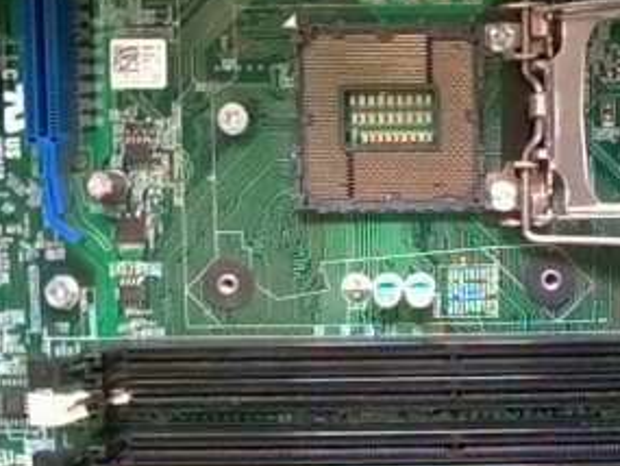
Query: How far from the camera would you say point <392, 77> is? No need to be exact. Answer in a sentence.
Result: The depth of point <392, 77> is 20 cm.
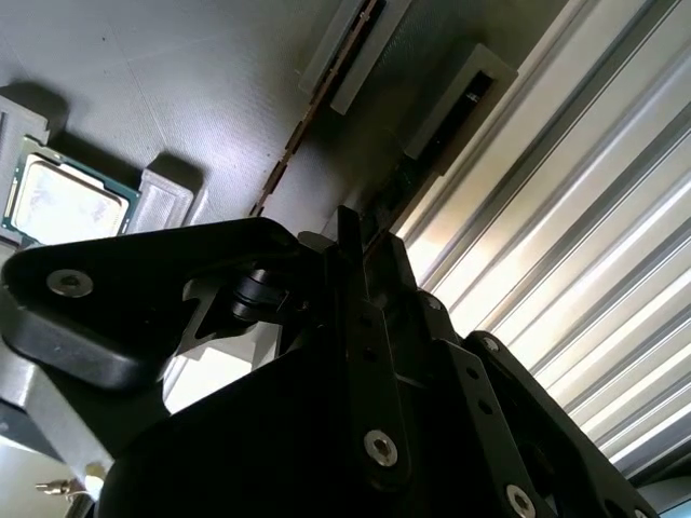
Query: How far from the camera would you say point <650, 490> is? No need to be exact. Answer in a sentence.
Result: The depth of point <650, 490> is 26 cm.
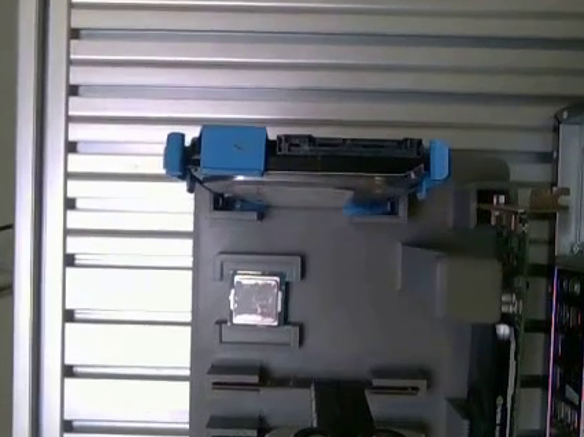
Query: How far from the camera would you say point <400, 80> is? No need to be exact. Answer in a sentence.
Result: The depth of point <400, 80> is 38 cm.
